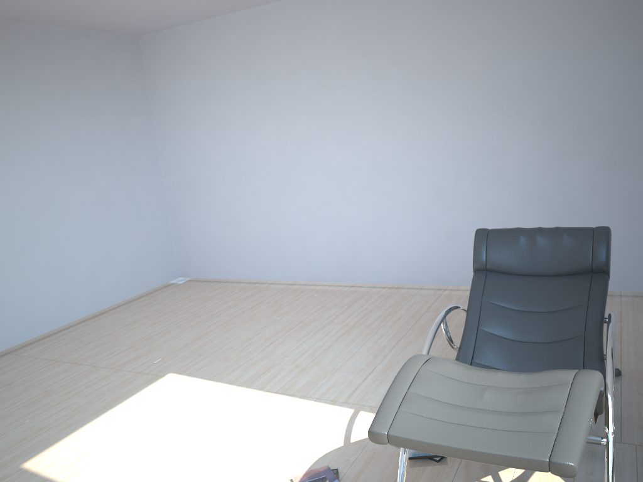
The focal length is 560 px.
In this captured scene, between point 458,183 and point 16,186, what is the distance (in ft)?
13.3

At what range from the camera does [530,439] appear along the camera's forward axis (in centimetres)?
165

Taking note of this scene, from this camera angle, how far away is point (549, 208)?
15.7 feet

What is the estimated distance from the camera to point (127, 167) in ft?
20.6

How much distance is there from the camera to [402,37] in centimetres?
505

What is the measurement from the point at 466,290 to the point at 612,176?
1.61 meters

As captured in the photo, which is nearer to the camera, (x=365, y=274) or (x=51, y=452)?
(x=51, y=452)

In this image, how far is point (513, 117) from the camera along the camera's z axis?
4.76m

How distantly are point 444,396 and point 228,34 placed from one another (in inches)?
196

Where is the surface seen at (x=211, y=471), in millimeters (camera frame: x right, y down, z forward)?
(-567, 1188, 2866)

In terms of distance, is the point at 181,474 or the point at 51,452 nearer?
the point at 181,474

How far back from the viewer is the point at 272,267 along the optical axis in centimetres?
630

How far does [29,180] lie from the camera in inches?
206

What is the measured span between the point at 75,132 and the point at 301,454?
168 inches

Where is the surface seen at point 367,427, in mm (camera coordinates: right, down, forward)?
(258, 1043, 3109)

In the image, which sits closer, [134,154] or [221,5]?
[221,5]

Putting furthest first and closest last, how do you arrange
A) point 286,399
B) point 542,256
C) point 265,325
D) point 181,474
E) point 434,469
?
point 265,325 > point 286,399 > point 542,256 > point 181,474 > point 434,469

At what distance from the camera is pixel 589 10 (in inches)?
171

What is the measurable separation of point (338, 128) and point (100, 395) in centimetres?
323

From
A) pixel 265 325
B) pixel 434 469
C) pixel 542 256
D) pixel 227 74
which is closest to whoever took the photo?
pixel 434 469

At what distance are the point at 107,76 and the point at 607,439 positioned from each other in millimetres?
5799

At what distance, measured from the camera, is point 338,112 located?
550 cm

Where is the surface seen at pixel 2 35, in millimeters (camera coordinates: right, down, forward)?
(-2869, -1852, 5014)
